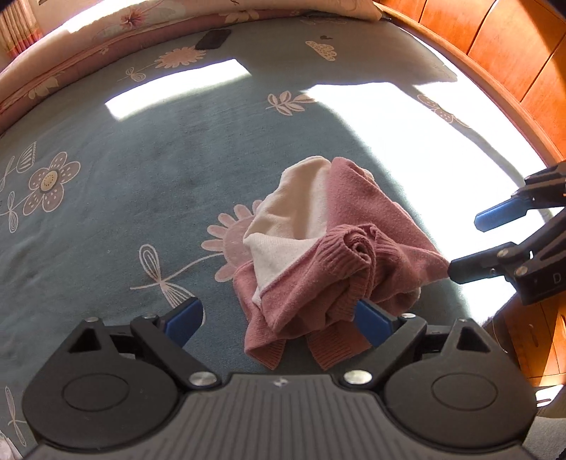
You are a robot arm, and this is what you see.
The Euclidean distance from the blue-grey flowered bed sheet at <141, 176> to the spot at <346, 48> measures 647 millimeters.
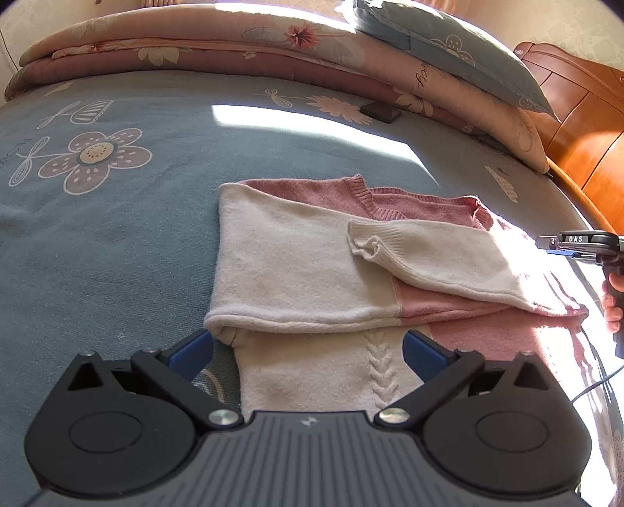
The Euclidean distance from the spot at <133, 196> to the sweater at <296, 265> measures 185 millimeters.
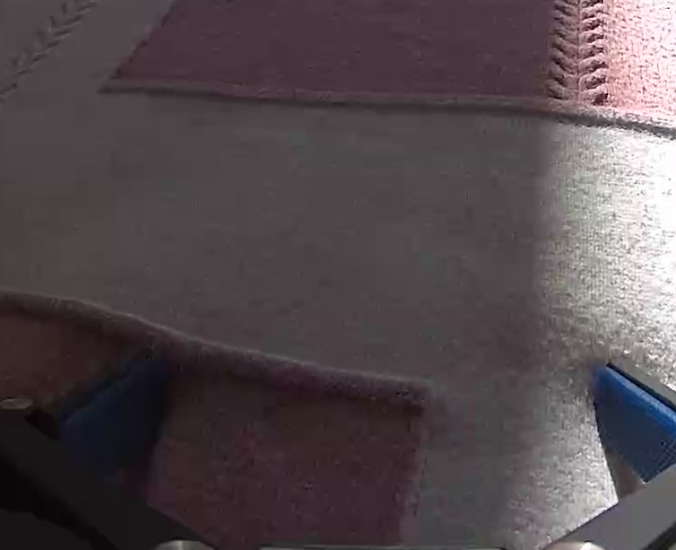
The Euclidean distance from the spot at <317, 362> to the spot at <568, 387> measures 58 millimeters.
